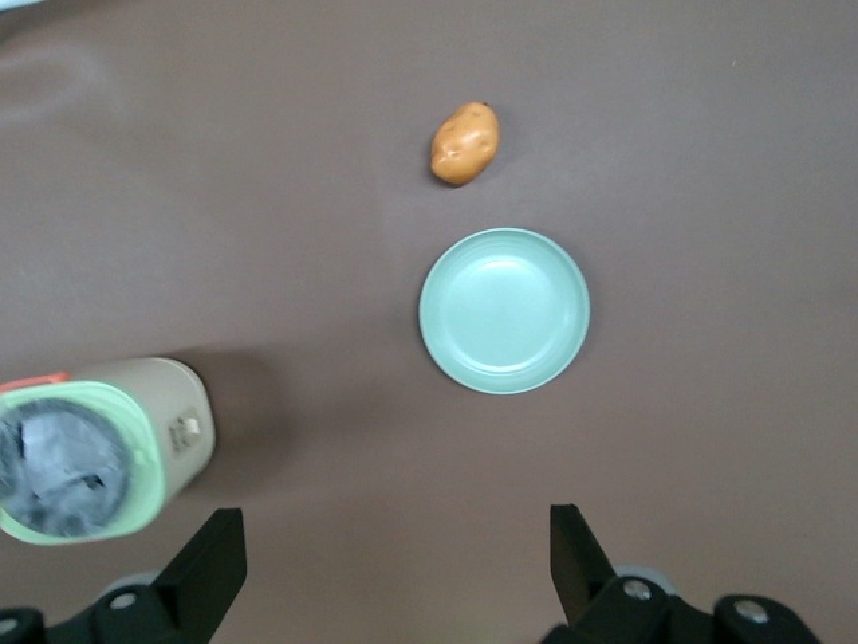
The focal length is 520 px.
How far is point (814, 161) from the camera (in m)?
0.600
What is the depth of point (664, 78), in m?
0.590
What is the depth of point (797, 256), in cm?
61.7
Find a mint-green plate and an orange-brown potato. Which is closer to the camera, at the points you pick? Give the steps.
Mint-green plate: pixel (504, 310), depth: about 62.5 cm
Orange-brown potato: pixel (463, 144), depth: about 55.7 cm
Compare the depths: 55.7 < 62.5
Answer: orange-brown potato
